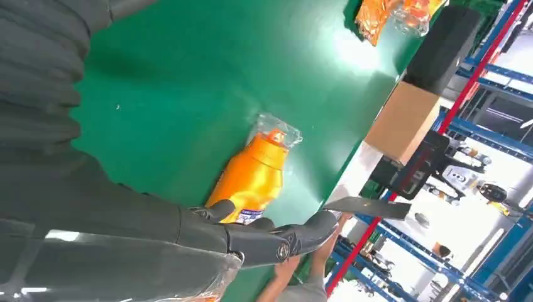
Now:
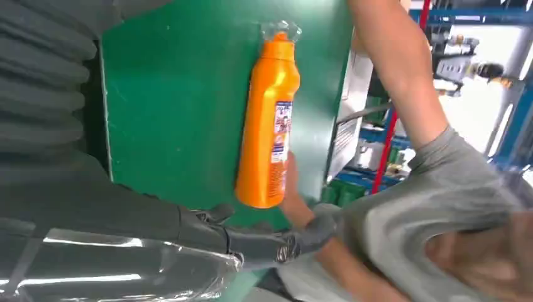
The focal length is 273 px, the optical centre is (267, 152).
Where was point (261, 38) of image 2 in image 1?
[255, 126]
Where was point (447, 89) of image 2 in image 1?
[447, 194]
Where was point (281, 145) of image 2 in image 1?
hidden
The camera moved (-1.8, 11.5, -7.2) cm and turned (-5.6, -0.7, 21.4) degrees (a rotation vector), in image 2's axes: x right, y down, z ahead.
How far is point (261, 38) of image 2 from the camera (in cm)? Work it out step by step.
Same point in image 1: (255, 126)
Lens distortion: small
Without the rotation = (255, 126) rotated by (5.6, 0.7, -21.4) degrees = (244, 105)
Disparity in y = 105 − 38 = 67 px
Pixels from centre = 105 − 152 = -47 px
Depth = (focal length × move down − pixels from centre × move ahead) / disparity = (273 × 11.5 − (-47) × (-7.2)) / 67 = (3139.5 − 338.4) / 67 = 2801.1 / 67 = 41.8 cm
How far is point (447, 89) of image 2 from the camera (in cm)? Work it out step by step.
Same point in image 1: (447, 194)
Lens distortion: small
Without the rotation = (447, 194) rotated by (5.6, 0.7, -21.4) degrees = (450, 98)
Disparity in y = 98 − 89 = 9 px, too small to triangulate
Estimated depth ≈ 293.9 cm
